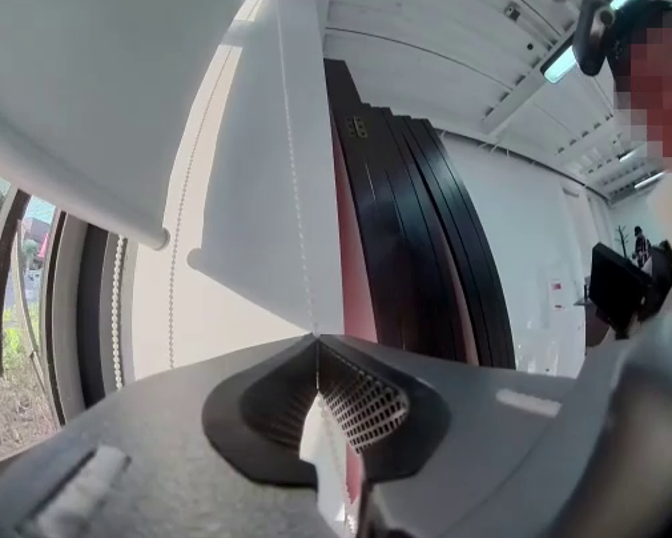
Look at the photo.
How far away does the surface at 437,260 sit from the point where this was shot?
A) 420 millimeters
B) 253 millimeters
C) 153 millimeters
A)
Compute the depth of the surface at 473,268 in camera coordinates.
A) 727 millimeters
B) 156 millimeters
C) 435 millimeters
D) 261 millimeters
C)
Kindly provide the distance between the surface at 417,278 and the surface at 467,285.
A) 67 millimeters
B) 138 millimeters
B)
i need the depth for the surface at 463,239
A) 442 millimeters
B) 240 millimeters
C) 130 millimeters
A)
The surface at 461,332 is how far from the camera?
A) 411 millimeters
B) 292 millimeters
A)
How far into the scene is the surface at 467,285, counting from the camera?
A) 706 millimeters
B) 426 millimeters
B)
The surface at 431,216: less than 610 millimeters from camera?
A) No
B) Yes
B)
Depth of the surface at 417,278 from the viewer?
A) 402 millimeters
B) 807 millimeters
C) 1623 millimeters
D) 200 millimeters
A)
